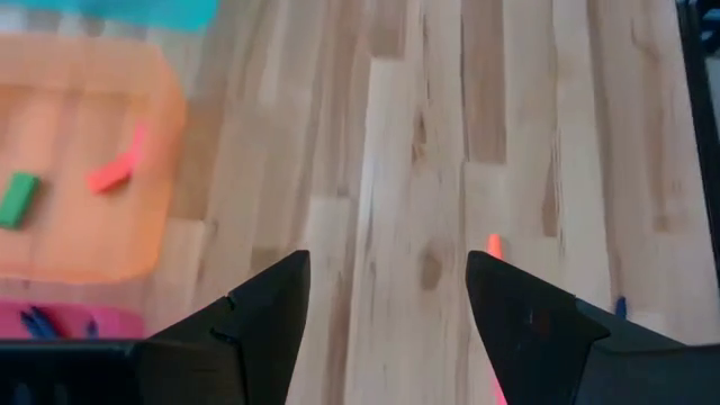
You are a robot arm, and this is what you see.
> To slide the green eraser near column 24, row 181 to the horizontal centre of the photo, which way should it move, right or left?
right
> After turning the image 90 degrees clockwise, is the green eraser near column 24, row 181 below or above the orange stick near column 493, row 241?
above
